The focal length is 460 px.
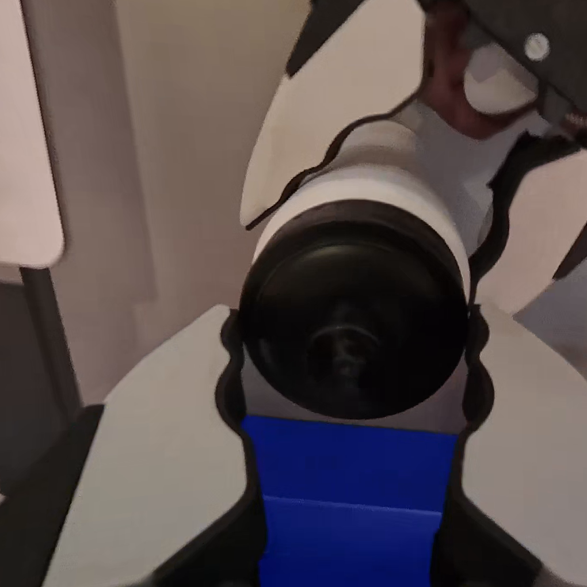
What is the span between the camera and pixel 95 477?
0.077 meters

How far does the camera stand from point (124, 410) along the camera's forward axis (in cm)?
9.2

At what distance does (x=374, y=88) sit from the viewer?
0.464ft

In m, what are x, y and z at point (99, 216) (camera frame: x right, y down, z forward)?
(-0.135, -0.052, 0.371)

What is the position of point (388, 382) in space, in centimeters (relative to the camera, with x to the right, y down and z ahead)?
(2.8, 2.6, 12.8)

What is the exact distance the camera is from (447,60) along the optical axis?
6.43 inches

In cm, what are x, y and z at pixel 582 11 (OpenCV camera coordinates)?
(7.4, -7.0, 11.5)

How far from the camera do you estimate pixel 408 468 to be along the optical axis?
0.335 metres

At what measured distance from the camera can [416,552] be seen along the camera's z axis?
44.4 centimetres

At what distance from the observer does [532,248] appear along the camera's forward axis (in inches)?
5.69

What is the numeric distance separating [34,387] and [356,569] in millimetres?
361

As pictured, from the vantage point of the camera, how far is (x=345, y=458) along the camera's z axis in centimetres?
35.1

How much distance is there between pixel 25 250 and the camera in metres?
0.390

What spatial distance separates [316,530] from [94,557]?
448 millimetres
